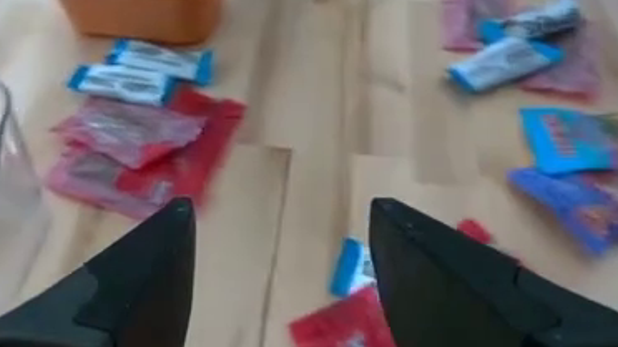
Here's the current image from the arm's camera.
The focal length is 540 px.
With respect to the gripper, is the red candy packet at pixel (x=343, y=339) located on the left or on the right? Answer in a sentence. Relative to the end effector, the red candy packet at pixel (x=343, y=339) falls on the right.
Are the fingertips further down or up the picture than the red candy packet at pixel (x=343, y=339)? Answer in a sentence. The fingertips are further up in the picture.
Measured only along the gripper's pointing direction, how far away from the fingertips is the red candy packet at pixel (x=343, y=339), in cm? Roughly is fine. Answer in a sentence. Only counting the approach direction, the red candy packet at pixel (x=343, y=339) is forward of the fingertip plane by 14 cm.
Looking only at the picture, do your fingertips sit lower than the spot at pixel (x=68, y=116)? Yes.
